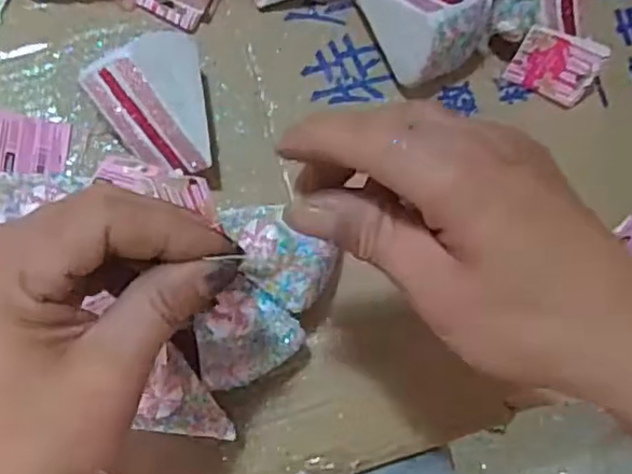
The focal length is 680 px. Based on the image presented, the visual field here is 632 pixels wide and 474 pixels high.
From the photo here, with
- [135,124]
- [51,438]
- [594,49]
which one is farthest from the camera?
[594,49]

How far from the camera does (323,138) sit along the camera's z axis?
0.229 m

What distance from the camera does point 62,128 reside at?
1.468 feet

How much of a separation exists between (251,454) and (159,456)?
0.062 m

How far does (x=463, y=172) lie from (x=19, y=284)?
0.469 feet

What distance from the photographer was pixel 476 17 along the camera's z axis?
0.452 m

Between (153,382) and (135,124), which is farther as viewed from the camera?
(135,124)

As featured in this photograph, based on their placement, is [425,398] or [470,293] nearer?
[470,293]

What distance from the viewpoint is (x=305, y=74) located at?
489mm

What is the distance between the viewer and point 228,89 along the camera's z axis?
18.69 inches

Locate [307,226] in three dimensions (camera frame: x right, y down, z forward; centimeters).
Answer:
(-0.3, -0.4, 25.4)

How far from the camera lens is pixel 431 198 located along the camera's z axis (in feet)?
0.710

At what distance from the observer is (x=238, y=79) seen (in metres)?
0.478

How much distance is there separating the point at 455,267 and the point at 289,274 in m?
0.179

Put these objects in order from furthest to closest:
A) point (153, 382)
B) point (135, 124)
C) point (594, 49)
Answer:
point (594, 49) → point (135, 124) → point (153, 382)

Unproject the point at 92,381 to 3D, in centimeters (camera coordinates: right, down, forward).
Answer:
(-7.5, 4.9, 22.1)

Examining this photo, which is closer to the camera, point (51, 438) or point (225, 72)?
point (51, 438)

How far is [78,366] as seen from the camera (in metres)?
0.220

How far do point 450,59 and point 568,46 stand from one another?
84mm

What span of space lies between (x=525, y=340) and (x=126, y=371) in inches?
5.29

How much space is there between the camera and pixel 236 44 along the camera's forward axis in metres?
0.482

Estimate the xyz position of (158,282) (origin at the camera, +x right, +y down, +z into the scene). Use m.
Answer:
(-0.057, 0.017, 0.242)
